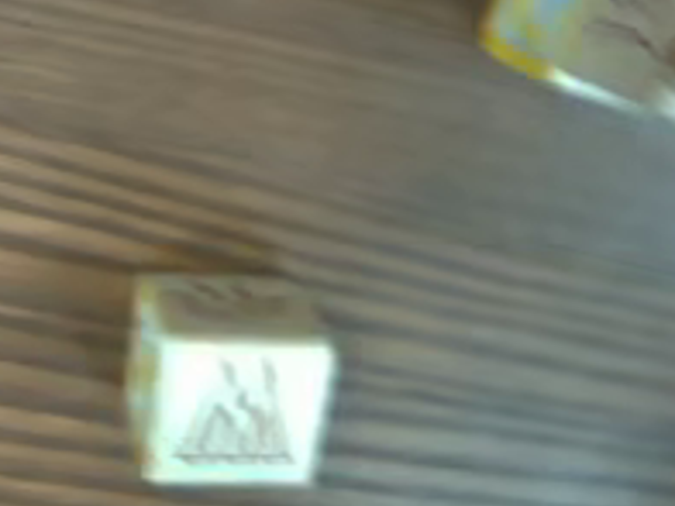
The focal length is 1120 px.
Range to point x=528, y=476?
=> 25.6 centimeters
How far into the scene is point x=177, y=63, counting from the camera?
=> 19.9 centimeters
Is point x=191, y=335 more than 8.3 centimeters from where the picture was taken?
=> yes
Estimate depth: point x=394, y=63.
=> 21.1 centimeters
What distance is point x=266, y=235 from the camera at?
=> 21.6 centimeters
